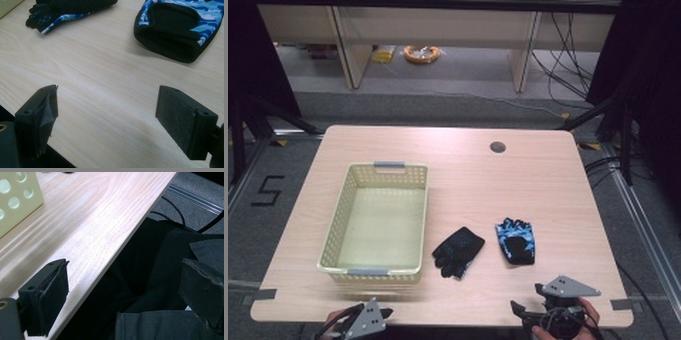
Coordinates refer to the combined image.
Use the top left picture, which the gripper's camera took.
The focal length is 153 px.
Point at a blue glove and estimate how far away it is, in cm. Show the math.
Pixel: (183, 24)
Opposite edges: (134, 31), (217, 31)
Apparent span = 217 − 134 = 83 px
True span ≈ 8.4 cm
Depth = focal length × true span ÷ apparent span = 153 × 8.4 ÷ 83 = 15.5 cm
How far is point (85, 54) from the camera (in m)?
0.175
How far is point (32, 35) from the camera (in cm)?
20.3
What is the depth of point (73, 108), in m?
0.144
